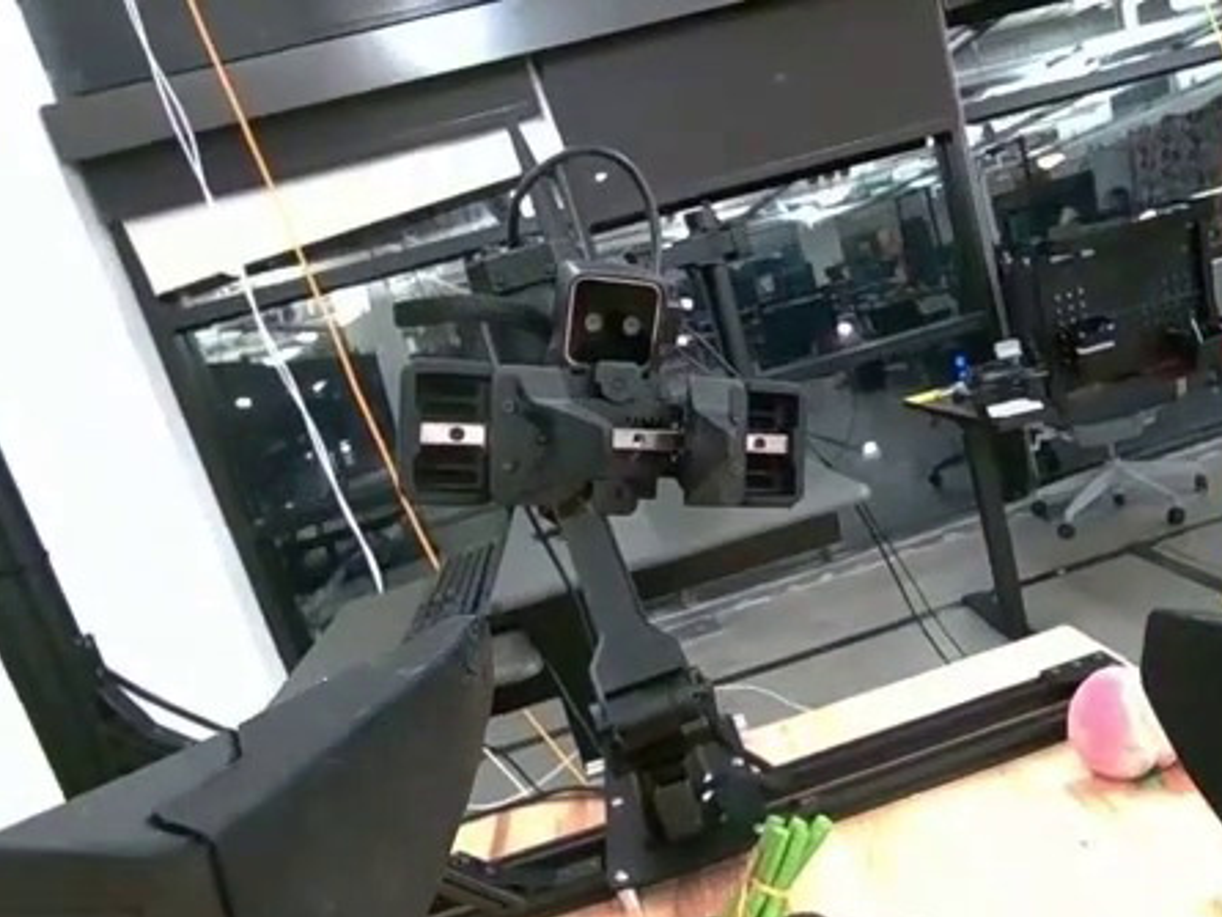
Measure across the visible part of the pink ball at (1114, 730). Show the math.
Real span ≈ 7.6 cm
Opposite edges: (1090, 677), (1137, 779)
Apparent span = sqrt((1137 - 1090)^2 + (779 - 677)^2) = 112 px
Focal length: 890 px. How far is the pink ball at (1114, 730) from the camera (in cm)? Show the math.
Depth = focal length * real span / apparent span = 890 * 7.6 / 112 = 60.4 cm
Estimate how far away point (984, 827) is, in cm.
62.9
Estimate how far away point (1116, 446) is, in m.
3.75
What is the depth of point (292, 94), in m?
3.09
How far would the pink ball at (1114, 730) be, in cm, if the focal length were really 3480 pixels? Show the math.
Depth = focal length * real span / apparent span = 3480 * 7.6 / 112 = 236.1 cm
